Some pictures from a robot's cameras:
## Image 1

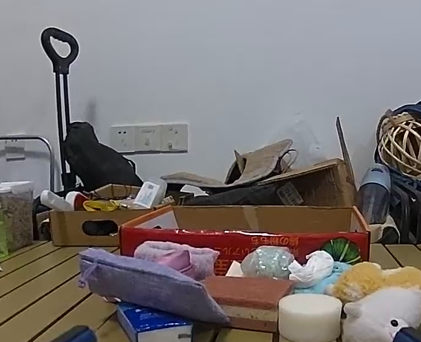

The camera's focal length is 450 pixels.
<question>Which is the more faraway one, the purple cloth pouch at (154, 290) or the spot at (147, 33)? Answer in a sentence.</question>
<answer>Depth comparison of the purple cloth pouch at (154, 290) and the spot at (147, 33): the farther is the spot at (147, 33).</answer>
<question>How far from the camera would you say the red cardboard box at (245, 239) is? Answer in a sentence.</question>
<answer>The red cardboard box at (245, 239) sits 0.551 meters from the camera.</answer>
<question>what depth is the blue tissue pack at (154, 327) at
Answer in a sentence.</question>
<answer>The blue tissue pack at (154, 327) lies at roughly 0.369 meters from the camera.</answer>
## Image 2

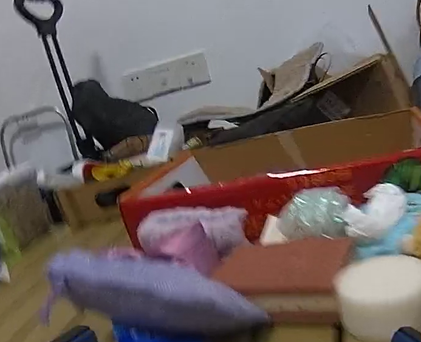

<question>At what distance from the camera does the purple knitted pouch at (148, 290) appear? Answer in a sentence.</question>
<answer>The depth of the purple knitted pouch at (148, 290) is 0.245 meters.</answer>
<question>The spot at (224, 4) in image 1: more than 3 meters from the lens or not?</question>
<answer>Nope</answer>
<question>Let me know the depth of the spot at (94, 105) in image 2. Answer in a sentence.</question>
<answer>The distance between the lens and the spot at (94, 105) in image 2 is 1.086 meters.</answer>
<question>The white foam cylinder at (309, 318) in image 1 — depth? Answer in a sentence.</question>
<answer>The white foam cylinder at (309, 318) in image 1 is at a depth of 0.384 meters.</answer>
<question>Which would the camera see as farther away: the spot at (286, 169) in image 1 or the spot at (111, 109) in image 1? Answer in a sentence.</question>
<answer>Of the two, the spot at (286, 169) in image 1 and the spot at (111, 109) in image 1, the farther is the spot at (111, 109) in image 1.</answer>
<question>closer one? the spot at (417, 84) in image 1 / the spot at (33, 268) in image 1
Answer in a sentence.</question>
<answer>Of the spot at (417, 84) in image 1 and the spot at (33, 268) in image 1, the lower depth value goes to the spot at (33, 268) in image 1.</answer>
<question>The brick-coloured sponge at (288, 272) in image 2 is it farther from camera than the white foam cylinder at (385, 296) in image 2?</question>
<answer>Yep</answer>
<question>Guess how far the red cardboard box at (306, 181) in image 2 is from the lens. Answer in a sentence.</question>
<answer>The estimated depth of the red cardboard box at (306, 181) in image 2 from the camera is 0.393 meters.</answer>
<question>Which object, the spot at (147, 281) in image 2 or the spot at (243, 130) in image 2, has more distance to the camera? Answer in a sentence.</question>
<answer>Given the spot at (147, 281) in image 2 and the spot at (243, 130) in image 2, the farther one from the lens is the spot at (243, 130) in image 2.</answer>
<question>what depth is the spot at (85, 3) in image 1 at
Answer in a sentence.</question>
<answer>From where the picture was taken, the spot at (85, 3) in image 1 is about 1.438 meters away.</answer>
